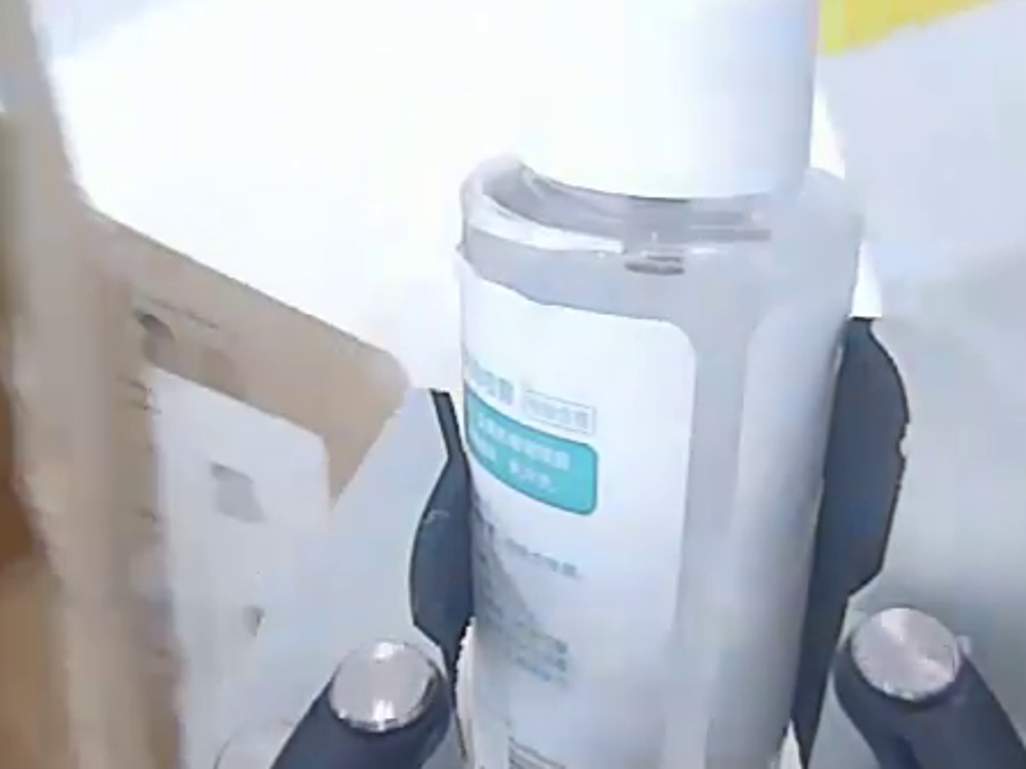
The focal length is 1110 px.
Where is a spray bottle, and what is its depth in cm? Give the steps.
Location: (662, 262)
Endpoints: (464, 262), (857, 262)
Size in pixels = 857 - 464 = 393 px
Actual size ~ 3.6 cm
Depth = focal length * actual size / size in pixels = 1110 * 3.6 / 393 = 10.2 cm
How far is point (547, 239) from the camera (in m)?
0.10
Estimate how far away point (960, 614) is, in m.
0.09
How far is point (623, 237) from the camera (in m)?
0.09
